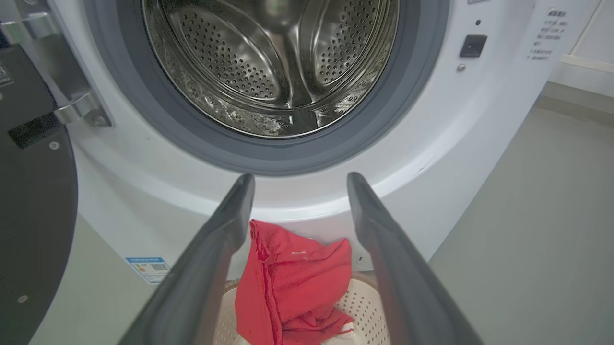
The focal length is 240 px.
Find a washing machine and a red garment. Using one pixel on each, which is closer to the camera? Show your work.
Washing machine: pixel (299, 91), depth: about 65.1 cm
Red garment: pixel (297, 273), depth: about 36.7 cm
Comparison: 36.7 < 65.1
Answer: red garment
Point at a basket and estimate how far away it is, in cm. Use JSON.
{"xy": [359, 303], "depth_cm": 42.0}
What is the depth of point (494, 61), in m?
0.242
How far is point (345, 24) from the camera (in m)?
0.560
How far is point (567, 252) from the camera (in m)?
0.563
